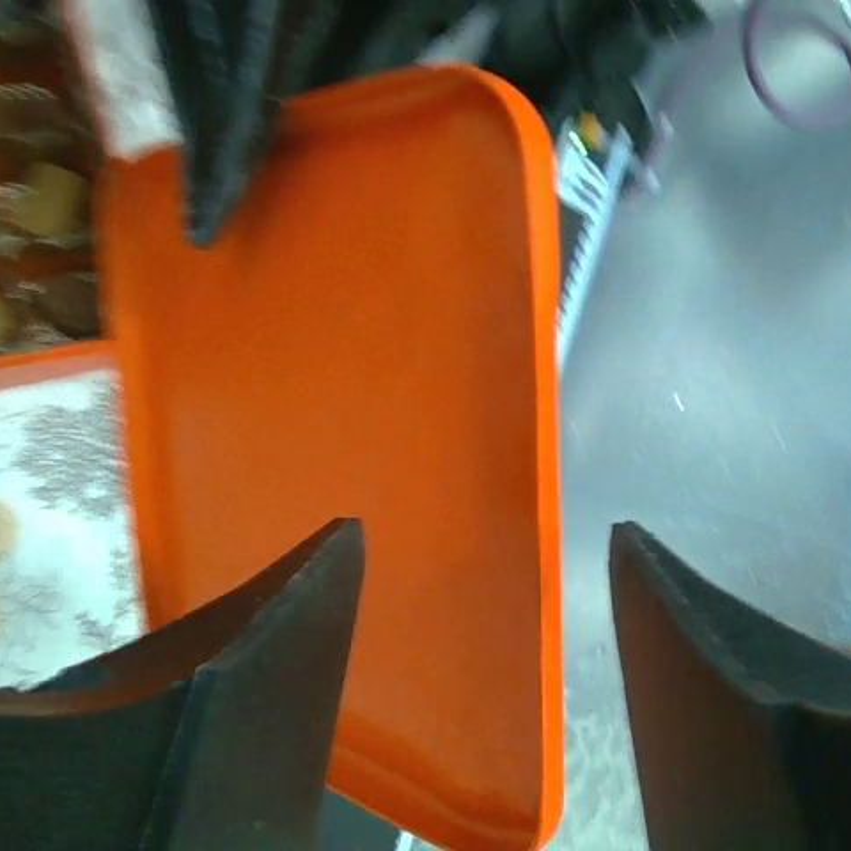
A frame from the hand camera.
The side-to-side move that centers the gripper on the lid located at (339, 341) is 3.7 centimeters left.
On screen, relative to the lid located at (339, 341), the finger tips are lower.
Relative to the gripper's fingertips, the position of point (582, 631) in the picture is lower.
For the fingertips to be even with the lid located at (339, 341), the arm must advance 5.6 centimeters.
